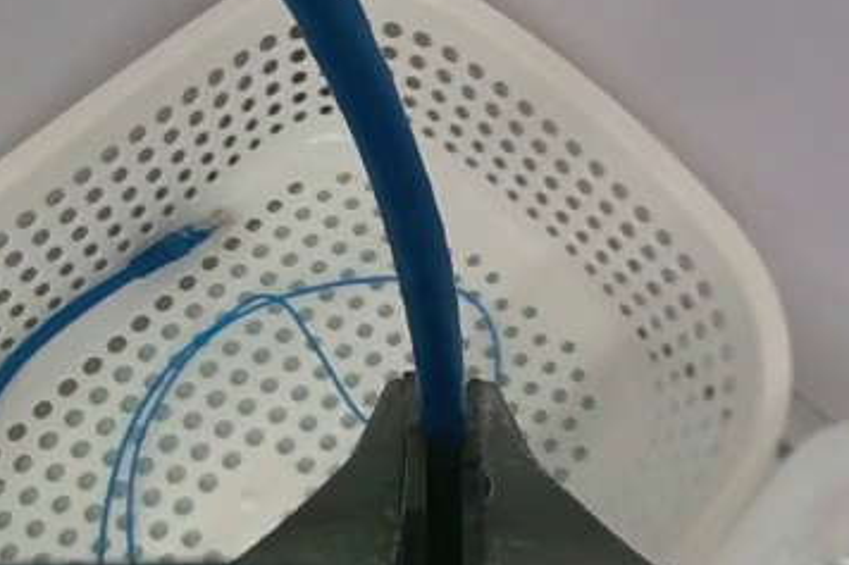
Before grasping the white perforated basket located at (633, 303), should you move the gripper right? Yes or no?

Yes

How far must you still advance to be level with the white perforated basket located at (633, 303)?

The approach depth from the fingertips to the white perforated basket located at (633, 303) is about 0.145 m.

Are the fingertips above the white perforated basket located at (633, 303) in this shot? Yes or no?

No.

